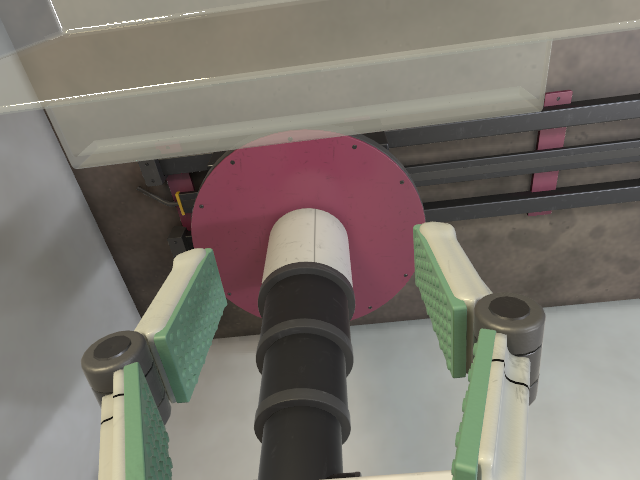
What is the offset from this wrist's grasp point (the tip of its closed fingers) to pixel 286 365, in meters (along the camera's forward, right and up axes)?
(0.432, -0.042, -0.149)

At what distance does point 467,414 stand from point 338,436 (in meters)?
0.501

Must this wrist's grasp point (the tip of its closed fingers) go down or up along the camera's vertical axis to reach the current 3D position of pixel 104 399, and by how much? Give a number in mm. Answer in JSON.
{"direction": "down", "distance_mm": 25}

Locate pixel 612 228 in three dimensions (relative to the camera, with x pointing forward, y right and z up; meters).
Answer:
(1.214, 0.778, 0.031)

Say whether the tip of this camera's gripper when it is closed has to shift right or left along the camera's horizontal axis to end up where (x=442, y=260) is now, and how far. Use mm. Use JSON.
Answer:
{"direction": "right", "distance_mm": 37}

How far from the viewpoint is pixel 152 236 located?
122.5 centimetres

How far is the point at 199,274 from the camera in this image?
0.148 meters

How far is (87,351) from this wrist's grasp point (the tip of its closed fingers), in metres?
0.073

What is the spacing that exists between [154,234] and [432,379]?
834mm

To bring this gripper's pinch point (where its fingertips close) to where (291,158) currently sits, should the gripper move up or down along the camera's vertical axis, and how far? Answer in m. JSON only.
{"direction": "up", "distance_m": 0.160}

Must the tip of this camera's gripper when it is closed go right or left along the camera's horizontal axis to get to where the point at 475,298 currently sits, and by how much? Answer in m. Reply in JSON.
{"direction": "right", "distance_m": 0.041}

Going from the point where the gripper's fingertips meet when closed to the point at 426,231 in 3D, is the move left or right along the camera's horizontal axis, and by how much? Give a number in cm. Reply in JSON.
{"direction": "right", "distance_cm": 3.6}

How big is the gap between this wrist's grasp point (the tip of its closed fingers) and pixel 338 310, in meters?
0.537

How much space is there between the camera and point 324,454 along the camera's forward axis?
50.4 cm

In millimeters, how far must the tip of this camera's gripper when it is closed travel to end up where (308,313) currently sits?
501

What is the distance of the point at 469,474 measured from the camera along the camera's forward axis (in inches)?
2.97

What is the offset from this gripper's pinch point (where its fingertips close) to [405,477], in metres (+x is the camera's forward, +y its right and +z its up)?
(0.200, 0.069, -0.173)

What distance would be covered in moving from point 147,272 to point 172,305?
1.247 metres

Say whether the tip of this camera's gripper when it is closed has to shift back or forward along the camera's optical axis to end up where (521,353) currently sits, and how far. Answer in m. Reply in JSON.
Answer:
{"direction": "back", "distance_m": 0.053}

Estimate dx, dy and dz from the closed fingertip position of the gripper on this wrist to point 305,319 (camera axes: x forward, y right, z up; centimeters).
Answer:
(47.9, -1.9, -9.8)
